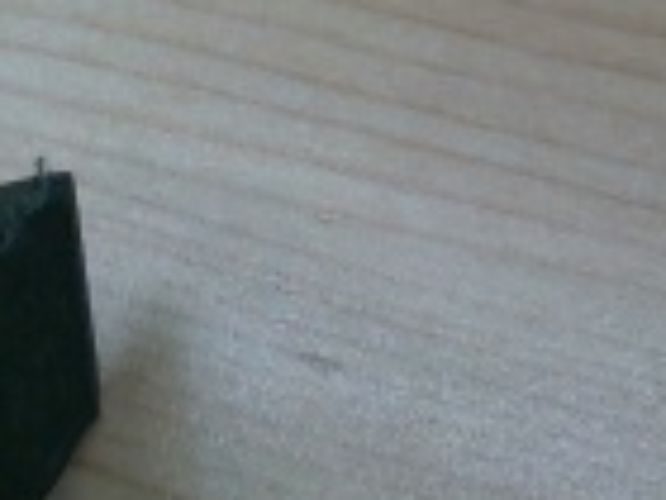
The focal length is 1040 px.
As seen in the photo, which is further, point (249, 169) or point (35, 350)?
point (249, 169)

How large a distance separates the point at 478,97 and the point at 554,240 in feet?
0.059

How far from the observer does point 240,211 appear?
108 mm

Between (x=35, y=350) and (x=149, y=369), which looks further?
(x=149, y=369)

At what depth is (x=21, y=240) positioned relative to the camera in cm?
7.8

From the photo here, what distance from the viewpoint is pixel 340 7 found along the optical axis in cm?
11.6

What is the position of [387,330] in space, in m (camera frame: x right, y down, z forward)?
(0.006, 0.008, 0.101)

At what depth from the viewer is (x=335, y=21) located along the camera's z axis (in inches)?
4.53

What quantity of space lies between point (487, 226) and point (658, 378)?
0.022 metres

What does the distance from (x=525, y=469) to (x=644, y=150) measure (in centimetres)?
3.5

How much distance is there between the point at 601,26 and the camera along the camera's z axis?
0.110 metres

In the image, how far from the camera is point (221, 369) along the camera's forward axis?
10.3cm

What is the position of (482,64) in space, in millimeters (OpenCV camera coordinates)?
(16, -20, 110)

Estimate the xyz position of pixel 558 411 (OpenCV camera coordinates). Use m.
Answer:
(0.021, 0.015, 0.096)

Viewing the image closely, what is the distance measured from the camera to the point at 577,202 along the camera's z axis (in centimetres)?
10.3

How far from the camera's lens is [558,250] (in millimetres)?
102

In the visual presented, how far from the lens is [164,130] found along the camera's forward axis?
11.3 cm

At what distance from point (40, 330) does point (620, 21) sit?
0.222 ft
